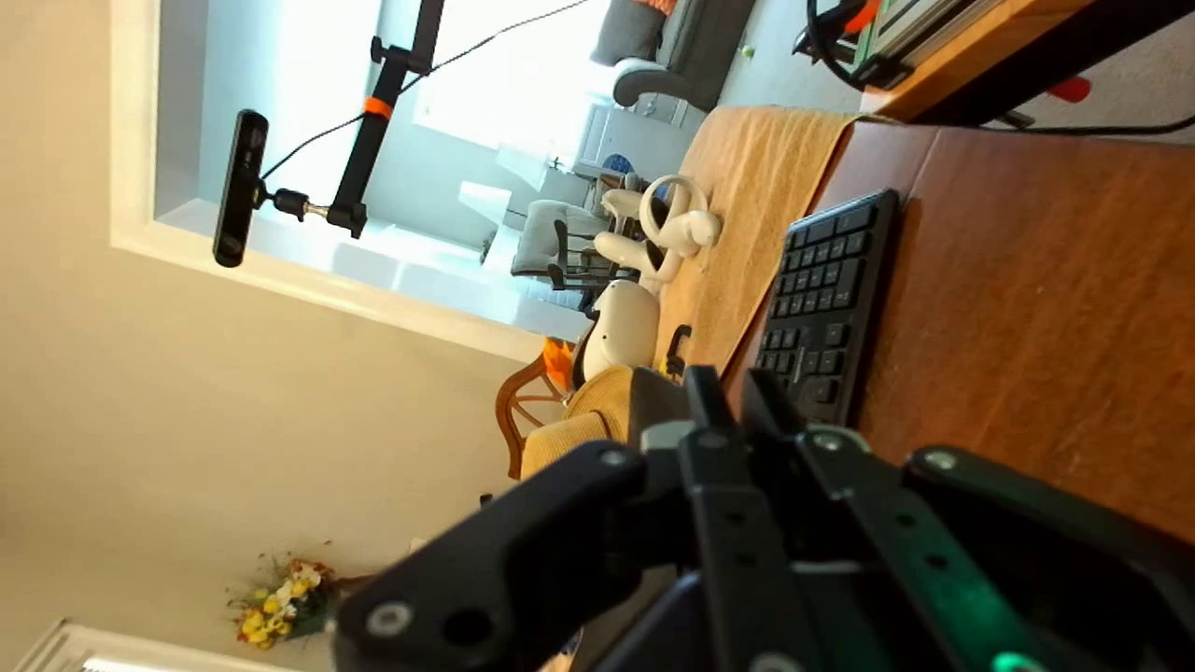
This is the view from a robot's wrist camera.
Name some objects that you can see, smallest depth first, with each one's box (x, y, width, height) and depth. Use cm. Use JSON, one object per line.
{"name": "black keyboard", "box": [755, 189, 145, 238], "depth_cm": 48.3}
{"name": "black webcam", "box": [213, 109, 56, 159], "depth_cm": 76.6}
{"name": "straw hat", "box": [520, 366, 112, 113], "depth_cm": 88.8}
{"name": "orange cushion", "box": [542, 338, 31, 53], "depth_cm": 103.2}
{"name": "wooden chair", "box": [495, 357, 69, 123], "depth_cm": 189.3}
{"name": "flower bouquet", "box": [229, 559, 109, 91], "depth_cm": 246.7}

